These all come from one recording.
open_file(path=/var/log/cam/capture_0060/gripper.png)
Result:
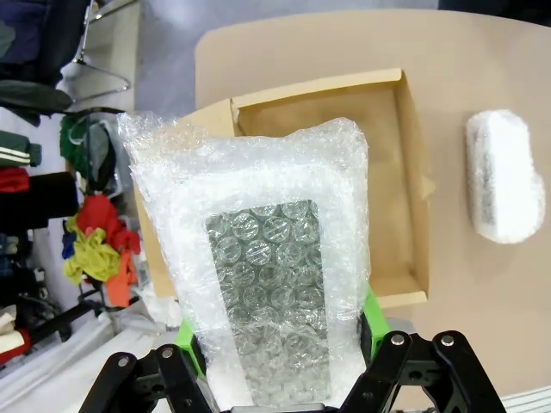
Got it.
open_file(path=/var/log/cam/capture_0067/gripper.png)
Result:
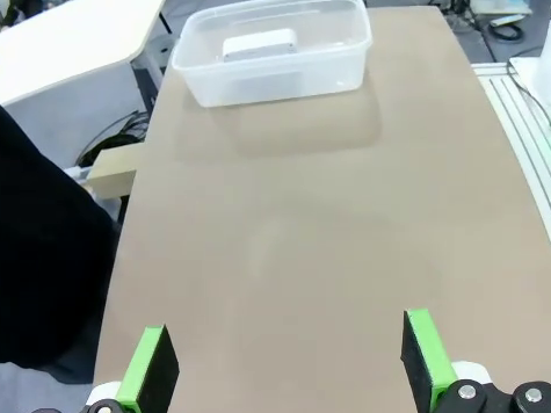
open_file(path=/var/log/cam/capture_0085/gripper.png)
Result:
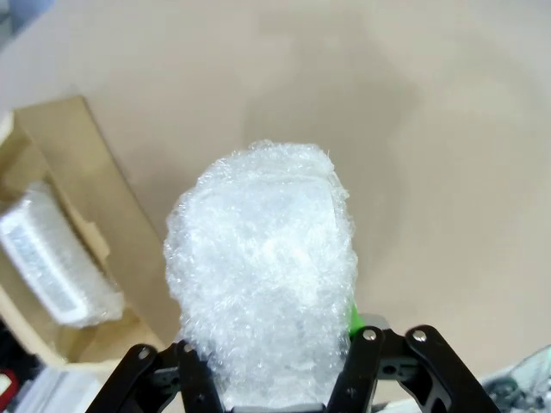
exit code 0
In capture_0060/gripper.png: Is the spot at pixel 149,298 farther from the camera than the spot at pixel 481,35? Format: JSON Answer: {"result": true}
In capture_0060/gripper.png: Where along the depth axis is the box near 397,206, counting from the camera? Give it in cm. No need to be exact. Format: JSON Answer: {"result_cm": 37}
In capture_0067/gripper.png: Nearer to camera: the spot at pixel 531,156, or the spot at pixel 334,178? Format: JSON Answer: {"result": "spot at pixel 334,178"}
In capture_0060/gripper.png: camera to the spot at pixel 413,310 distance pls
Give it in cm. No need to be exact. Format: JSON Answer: {"result_cm": 39}
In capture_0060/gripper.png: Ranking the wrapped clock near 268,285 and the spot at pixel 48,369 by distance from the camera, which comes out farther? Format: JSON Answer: {"result": "spot at pixel 48,369"}
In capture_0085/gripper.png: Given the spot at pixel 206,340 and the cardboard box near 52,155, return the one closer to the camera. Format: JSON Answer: {"result": "spot at pixel 206,340"}
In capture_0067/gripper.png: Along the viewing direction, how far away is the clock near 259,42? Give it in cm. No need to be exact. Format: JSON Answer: {"result_cm": 70}
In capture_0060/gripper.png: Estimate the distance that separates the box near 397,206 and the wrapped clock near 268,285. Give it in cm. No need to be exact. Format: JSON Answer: {"result_cm": 30}
